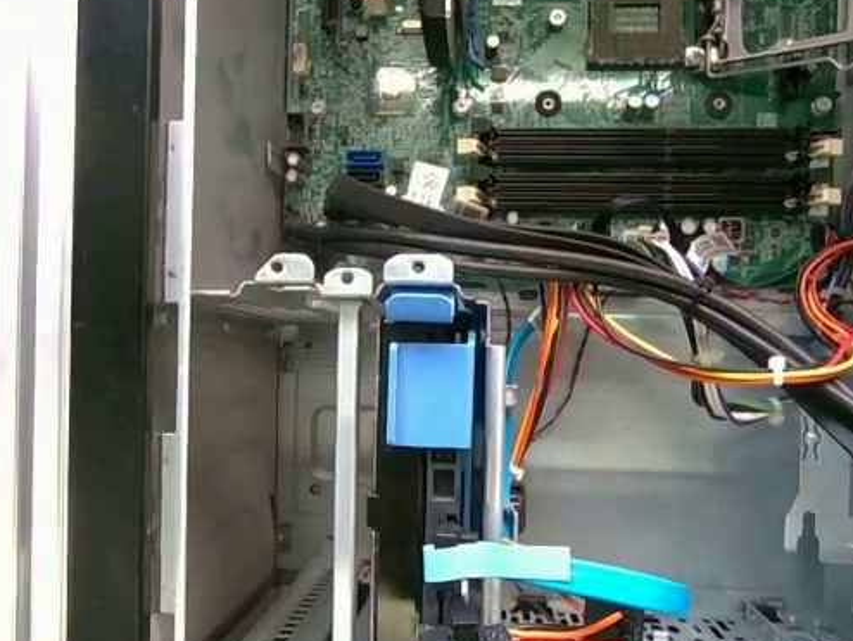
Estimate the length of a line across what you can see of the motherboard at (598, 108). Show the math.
True size ≈ 24.4 cm
Endpoints: (289, 94), (835, 120)
Apparent size = √((835 − 289)² + (120 − 94)²) = 547 px
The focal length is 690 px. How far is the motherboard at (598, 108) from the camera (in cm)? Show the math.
Distance = focal length × true size / apparent size = 690 × 24.4 / 547 = 30.8 cm
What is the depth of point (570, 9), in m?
0.306
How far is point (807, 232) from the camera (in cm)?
29.9
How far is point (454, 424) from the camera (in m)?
0.172
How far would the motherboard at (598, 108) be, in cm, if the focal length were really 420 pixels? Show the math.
Distance = focal length × true size / apparent size = 420 × 24.4 / 547 = 18.7 cm
